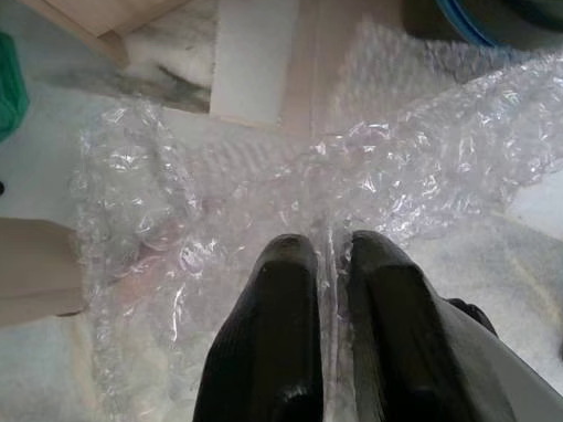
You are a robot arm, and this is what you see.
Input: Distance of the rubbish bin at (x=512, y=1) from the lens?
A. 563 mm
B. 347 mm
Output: B
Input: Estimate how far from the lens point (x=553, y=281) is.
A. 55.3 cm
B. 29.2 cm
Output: A
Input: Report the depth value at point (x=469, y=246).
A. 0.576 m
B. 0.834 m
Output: A
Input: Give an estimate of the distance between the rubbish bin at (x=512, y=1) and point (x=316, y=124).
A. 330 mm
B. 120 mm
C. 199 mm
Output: A
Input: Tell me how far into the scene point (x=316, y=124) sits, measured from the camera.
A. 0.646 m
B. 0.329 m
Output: A
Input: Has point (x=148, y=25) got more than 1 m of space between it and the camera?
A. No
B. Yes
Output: A
